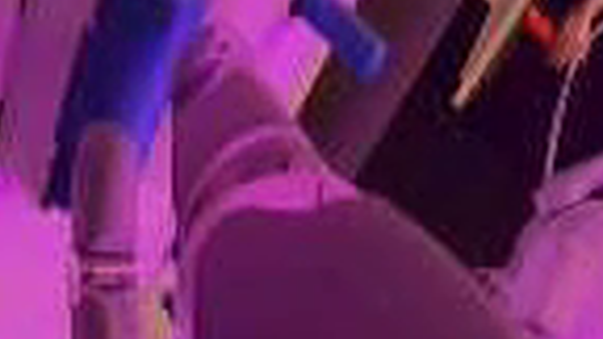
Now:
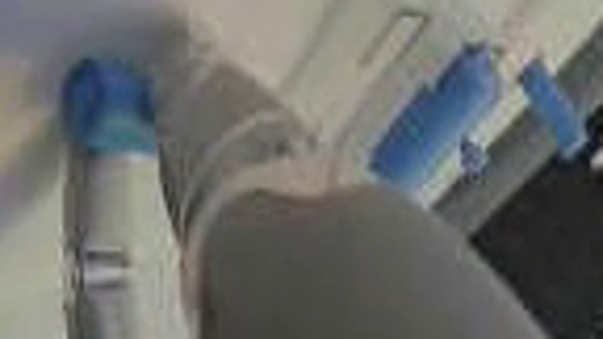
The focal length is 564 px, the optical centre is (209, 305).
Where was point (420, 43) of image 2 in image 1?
out of view
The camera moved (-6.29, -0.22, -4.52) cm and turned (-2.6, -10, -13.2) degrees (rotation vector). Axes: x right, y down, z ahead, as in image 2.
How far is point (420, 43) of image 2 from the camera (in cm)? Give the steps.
In image 1: out of view, so can't triangulate
Depth by eye ≈ 15.6 cm
